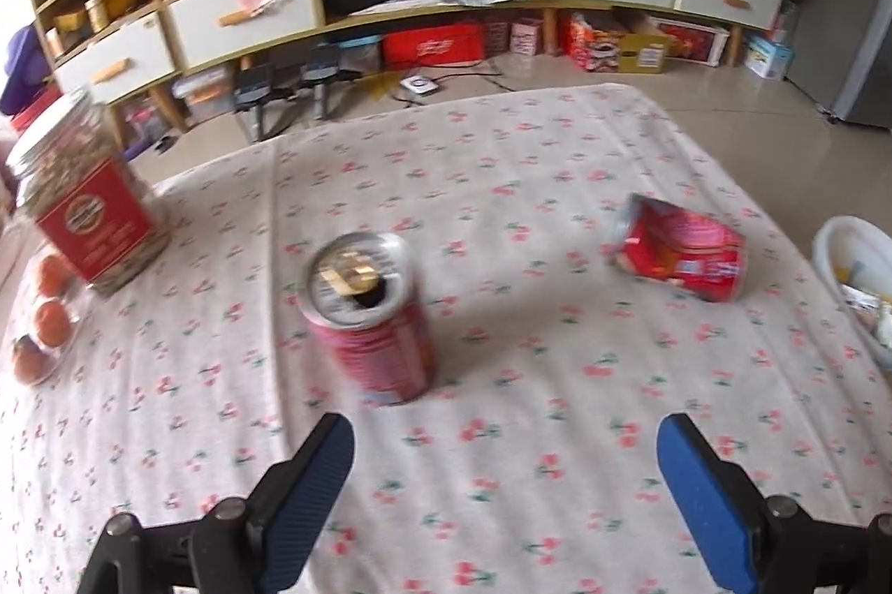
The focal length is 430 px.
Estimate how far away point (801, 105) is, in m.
1.20
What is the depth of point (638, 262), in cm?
24.6
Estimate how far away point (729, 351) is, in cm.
24.6
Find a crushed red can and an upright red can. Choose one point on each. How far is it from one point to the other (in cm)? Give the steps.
Crushed red can: pixel (683, 258), depth ≈ 24.7 cm
Upright red can: pixel (372, 321), depth ≈ 15.5 cm
Offset in the image plane ≈ 16.3 cm
Depth offset = 24.7 - 15.5 = 9.2 cm
Total distance = √(offset in the image plane² + depth offset²) = √(16.3² + 9.2²) = 18.7 cm
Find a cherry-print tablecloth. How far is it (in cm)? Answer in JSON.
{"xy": [522, 551], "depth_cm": 18.1}
